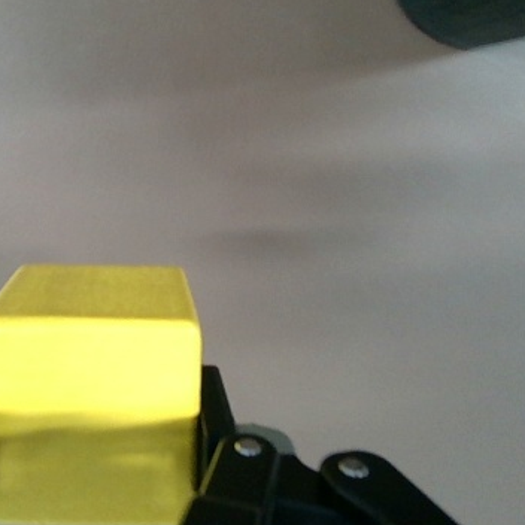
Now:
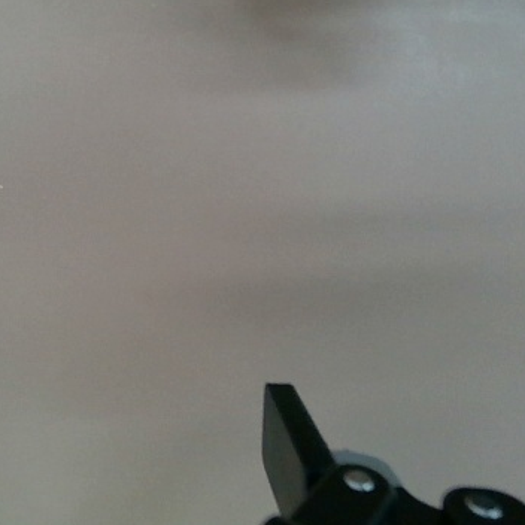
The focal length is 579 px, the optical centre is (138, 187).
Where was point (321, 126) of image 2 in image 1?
[317, 313]
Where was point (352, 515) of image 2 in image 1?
on the gripper
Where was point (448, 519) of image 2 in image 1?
on the gripper
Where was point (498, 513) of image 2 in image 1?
on the gripper
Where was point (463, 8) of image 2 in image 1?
out of view
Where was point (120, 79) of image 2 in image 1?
out of view
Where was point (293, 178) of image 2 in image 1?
[273, 398]
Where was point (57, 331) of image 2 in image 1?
out of view
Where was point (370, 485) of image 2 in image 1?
on the gripper
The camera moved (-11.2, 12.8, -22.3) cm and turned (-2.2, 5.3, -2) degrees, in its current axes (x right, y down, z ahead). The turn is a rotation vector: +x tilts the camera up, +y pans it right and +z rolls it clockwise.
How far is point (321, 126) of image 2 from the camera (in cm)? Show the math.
Same point in image 1: (317, 313)
Lens distortion: small
Without the rotation = (317, 313) rotated by (2.2, -5.3, 2) degrees = (255, 292)
Disparity in y = 292 − 126 = 166 px
Pixels from centre = 292 − 187 = 105 px
Depth = (focal length × move down − pixels from centre × move ahead) ÷ disparity = (579 × 12.8 − 105 × (-22.3)) ÷ 166 = (7411.2 − (-2341.5)) ÷ 166 = 9752.7 ÷ 166 = 58.8 cm
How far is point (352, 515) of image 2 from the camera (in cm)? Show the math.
Same point in image 1: it moves with the camera, so can't triangulate
Depth ≈ 9.6 cm
